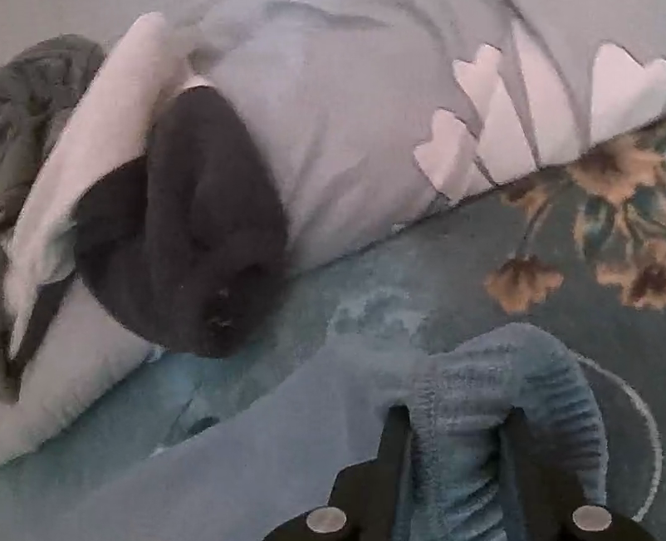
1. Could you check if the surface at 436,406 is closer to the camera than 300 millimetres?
yes
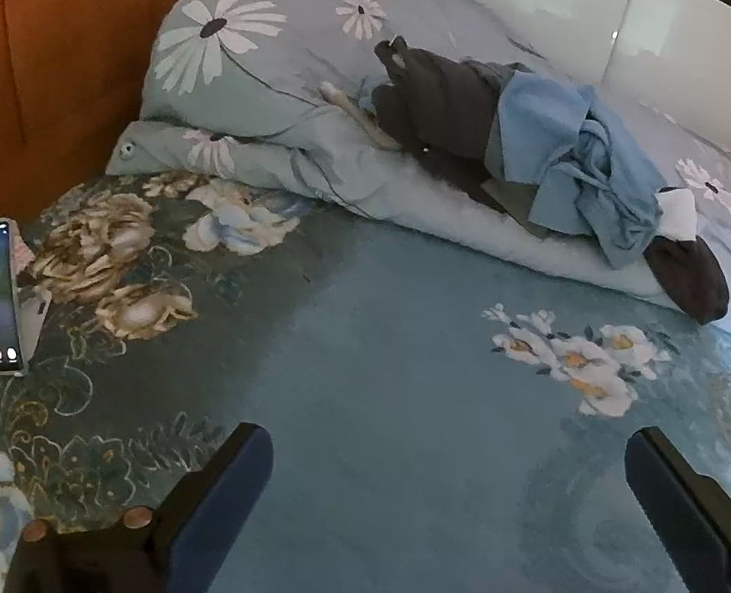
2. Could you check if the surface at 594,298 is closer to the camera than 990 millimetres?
yes
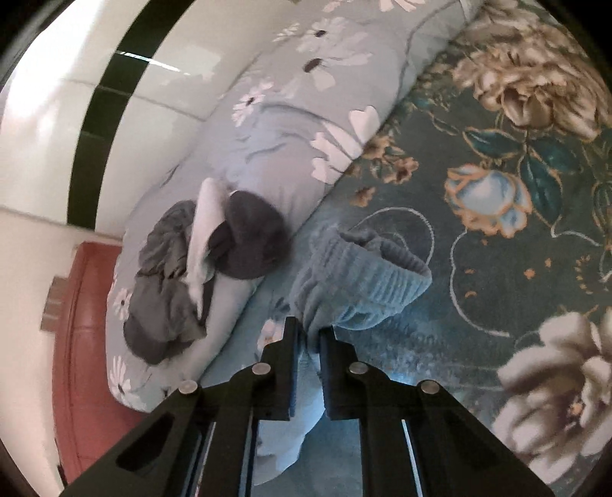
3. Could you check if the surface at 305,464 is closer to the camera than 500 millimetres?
yes
